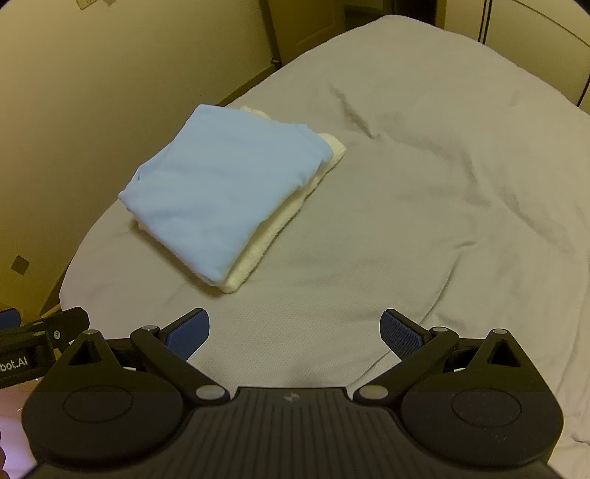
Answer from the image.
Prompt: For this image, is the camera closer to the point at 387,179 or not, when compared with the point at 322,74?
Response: Yep.

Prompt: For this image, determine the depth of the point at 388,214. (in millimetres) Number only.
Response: 398

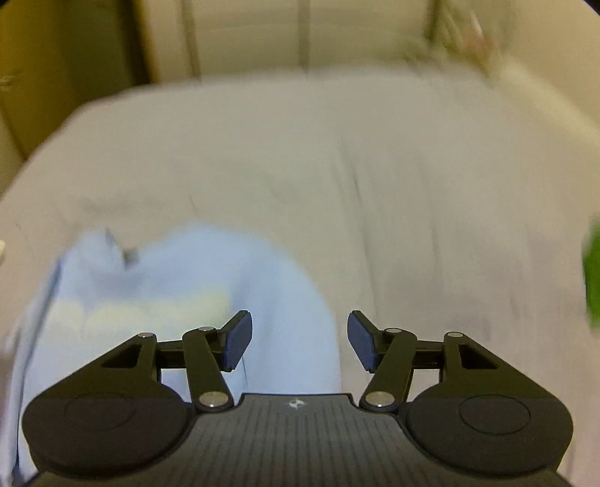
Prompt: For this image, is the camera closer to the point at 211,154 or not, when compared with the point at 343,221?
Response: Nope.

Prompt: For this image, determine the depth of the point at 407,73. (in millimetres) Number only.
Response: 844

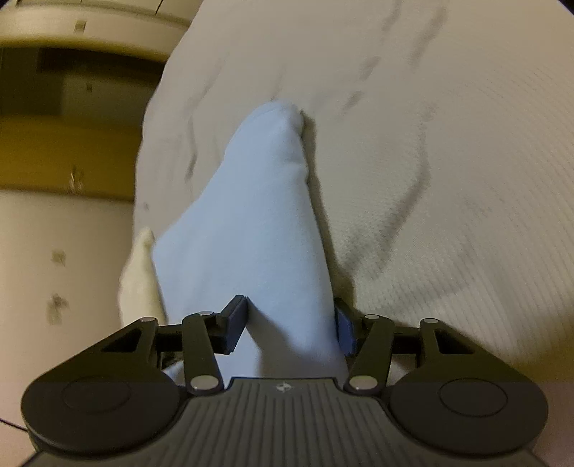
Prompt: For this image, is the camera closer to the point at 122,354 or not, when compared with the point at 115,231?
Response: Yep.

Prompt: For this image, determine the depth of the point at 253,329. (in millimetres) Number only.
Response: 135

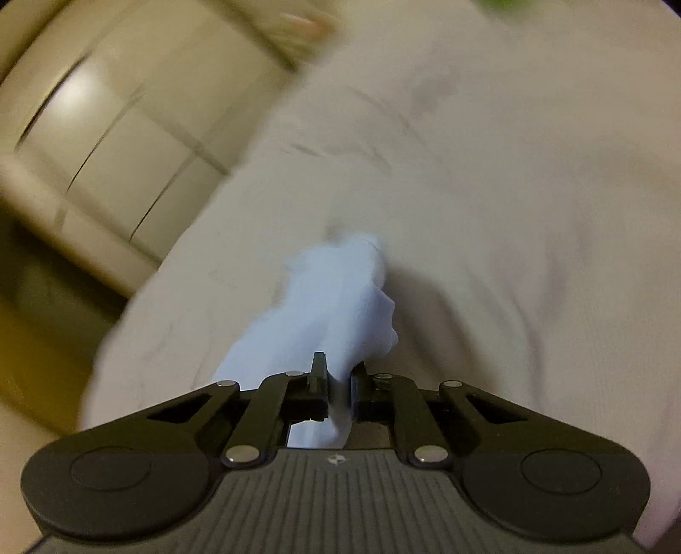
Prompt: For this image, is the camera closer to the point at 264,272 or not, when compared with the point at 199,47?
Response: Yep.

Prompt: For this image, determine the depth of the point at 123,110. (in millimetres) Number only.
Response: 1224

